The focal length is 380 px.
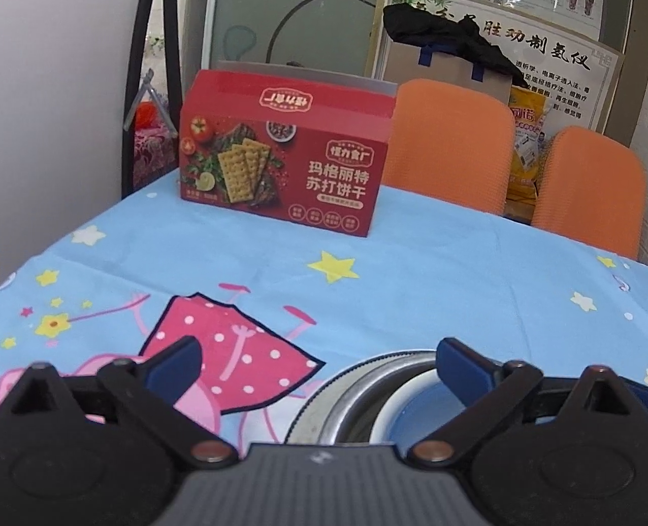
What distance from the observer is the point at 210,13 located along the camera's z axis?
4.322 ft

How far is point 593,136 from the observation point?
0.796 m

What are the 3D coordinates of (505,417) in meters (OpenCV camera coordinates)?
(0.039, 0.034, 0.071)

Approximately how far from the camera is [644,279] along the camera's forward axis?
429 mm

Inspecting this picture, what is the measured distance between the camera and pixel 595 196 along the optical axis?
822 mm

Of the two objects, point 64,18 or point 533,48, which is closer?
point 64,18

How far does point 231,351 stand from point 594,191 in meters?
1.012

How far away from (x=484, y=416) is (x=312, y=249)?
12.22 inches

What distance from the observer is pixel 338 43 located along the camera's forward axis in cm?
127.8

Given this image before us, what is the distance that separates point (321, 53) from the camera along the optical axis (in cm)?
131.5

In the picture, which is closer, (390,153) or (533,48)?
(390,153)

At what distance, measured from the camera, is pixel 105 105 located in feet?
1.686

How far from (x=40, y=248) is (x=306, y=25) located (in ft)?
4.139

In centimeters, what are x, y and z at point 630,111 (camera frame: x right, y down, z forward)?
(118.1, -56.8, 100.3)

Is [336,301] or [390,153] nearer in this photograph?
[336,301]

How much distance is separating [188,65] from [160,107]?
1164 millimetres

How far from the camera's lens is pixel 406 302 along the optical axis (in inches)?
12.82

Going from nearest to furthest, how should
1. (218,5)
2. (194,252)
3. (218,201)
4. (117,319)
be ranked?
(117,319), (194,252), (218,201), (218,5)

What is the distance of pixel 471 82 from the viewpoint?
1.031m

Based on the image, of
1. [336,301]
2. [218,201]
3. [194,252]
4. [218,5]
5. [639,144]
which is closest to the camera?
[336,301]

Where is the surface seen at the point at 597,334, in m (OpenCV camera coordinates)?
(0.283, 0.077, 0.313)

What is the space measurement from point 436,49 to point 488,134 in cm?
38.9

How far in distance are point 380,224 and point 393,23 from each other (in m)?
0.938
